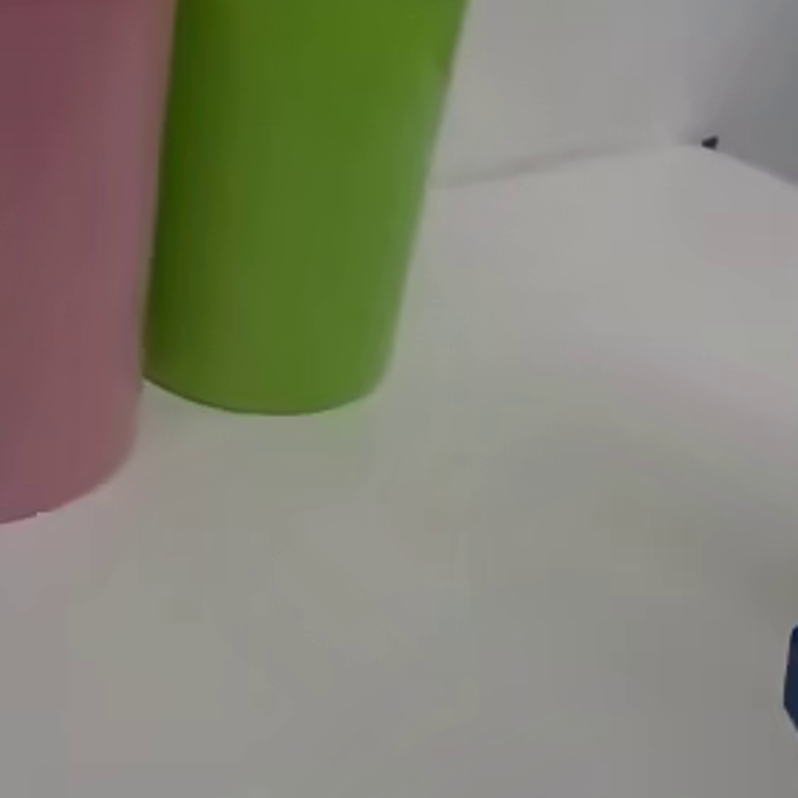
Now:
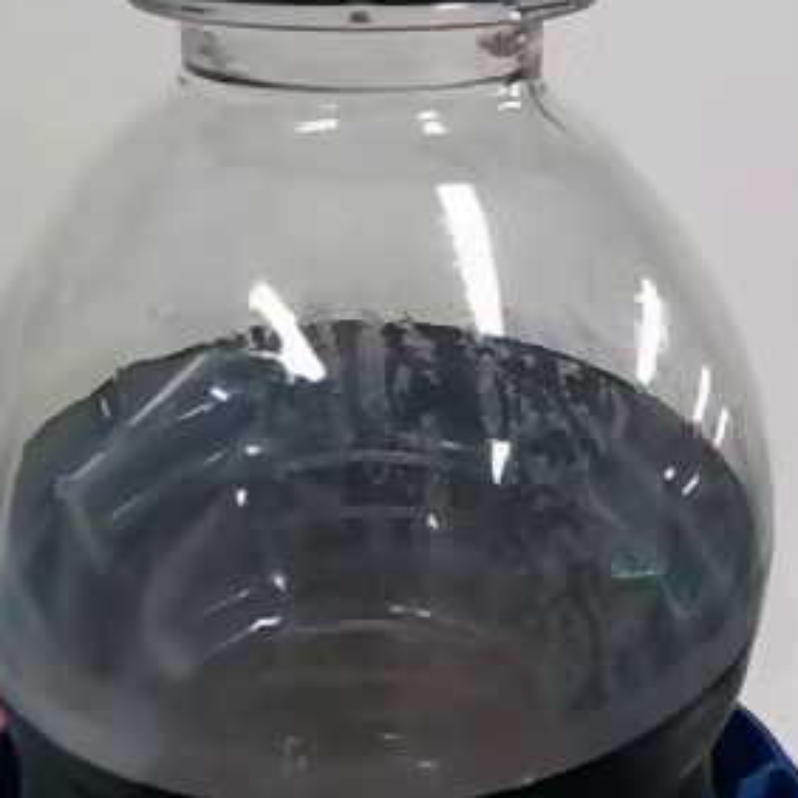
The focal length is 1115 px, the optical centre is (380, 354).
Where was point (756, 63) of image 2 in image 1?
out of view
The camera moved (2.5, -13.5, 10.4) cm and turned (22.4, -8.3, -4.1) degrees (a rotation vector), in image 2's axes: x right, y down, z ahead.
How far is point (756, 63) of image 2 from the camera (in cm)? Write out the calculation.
In image 1: out of view, so can't triangulate
Estimated depth ≈ 64.2 cm
